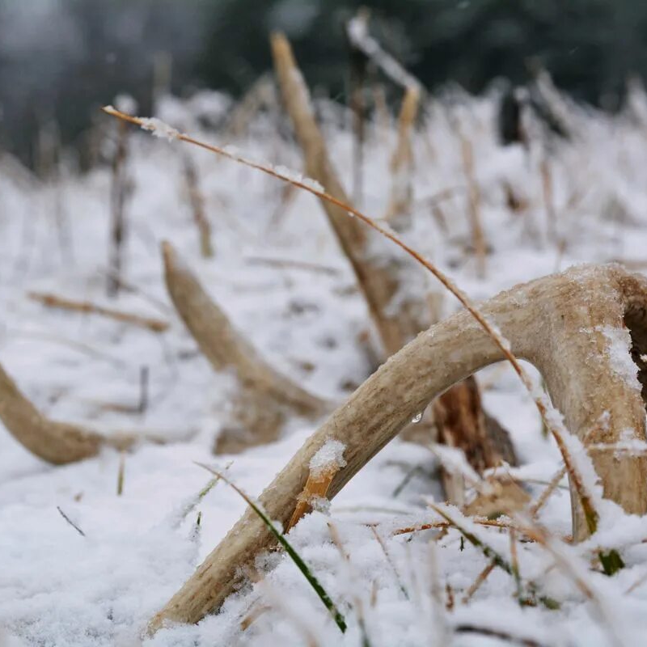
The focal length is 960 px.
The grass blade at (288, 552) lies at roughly thirty-five centimetres from the camera.
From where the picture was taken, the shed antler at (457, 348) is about forty centimetres away.
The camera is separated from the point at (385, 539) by thirty-nine centimetres.
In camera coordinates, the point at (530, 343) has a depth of forty centimetres.
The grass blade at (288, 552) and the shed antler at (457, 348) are eleven centimetres apart.
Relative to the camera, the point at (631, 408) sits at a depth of thirty-six centimetres.
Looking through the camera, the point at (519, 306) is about forty centimetres away.
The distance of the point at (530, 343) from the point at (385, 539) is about ten centimetres.
